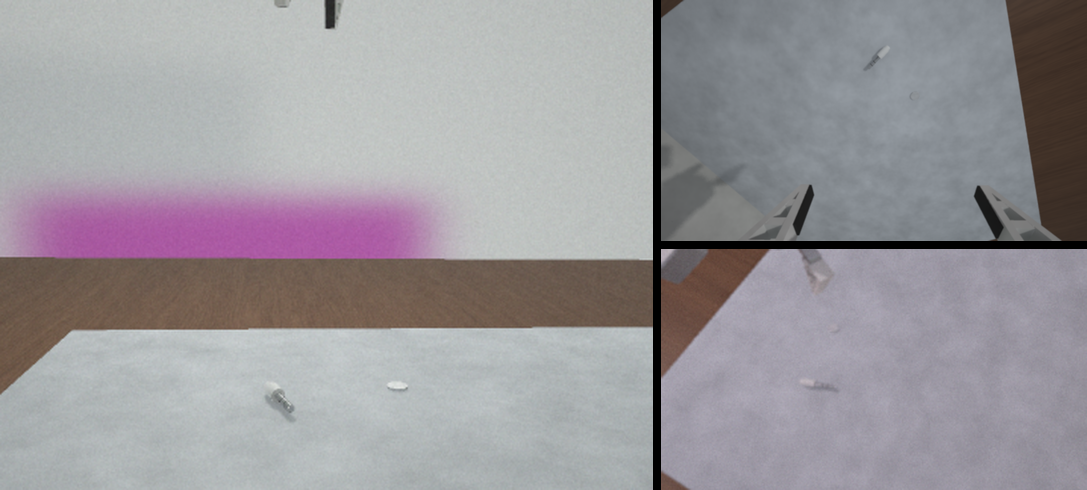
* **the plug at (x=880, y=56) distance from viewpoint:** 34.5 centimetres
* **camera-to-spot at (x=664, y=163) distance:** 41.6 centimetres
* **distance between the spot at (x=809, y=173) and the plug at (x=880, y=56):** 34.4 centimetres
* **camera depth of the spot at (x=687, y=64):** 36.6 centimetres
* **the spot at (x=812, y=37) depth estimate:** 34.2 centimetres
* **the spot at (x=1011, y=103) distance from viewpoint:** 39.8 centimetres
